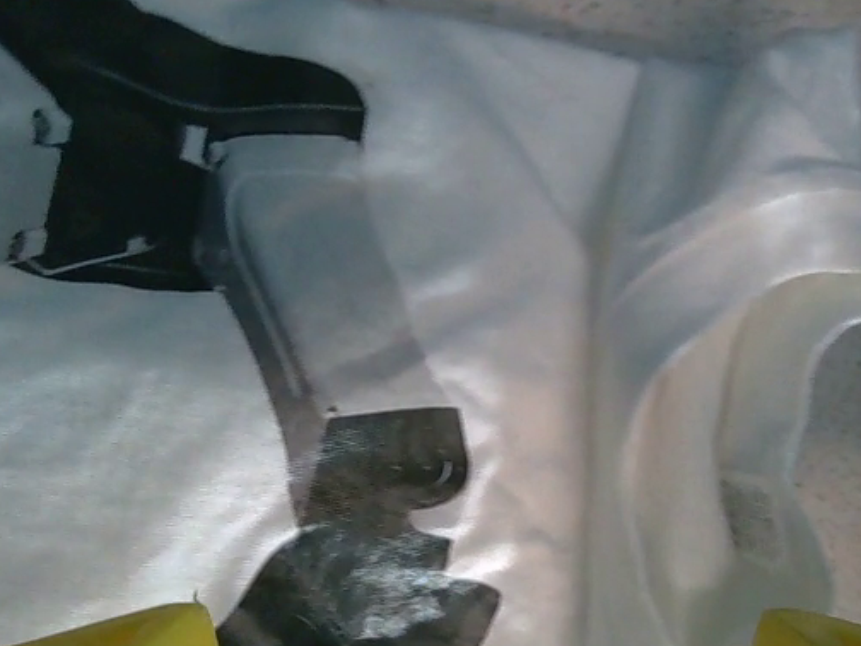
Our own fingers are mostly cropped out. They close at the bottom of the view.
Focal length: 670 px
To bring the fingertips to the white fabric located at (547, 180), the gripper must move 17 mm right, 44 mm up and 119 mm forward.
